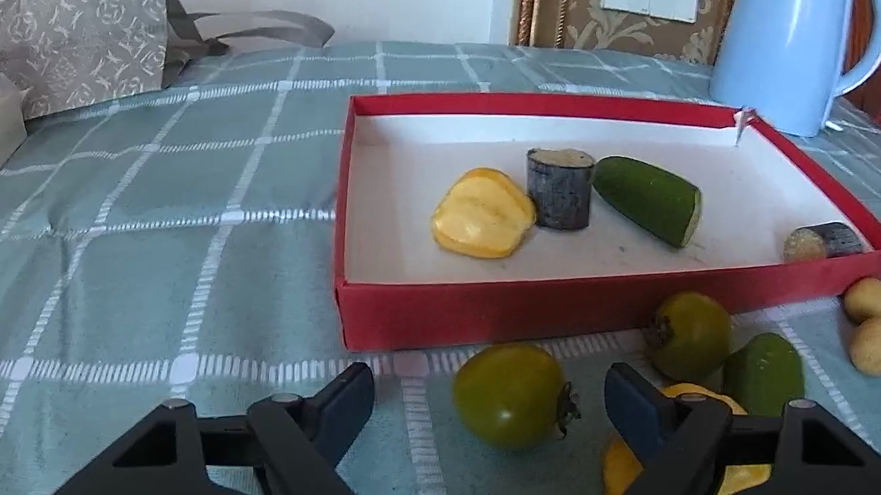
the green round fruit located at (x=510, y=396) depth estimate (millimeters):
144
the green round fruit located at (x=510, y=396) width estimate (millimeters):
36
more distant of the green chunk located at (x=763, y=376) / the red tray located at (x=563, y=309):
red tray
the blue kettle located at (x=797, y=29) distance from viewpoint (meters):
0.436
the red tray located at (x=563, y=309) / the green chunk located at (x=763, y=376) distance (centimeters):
8.0
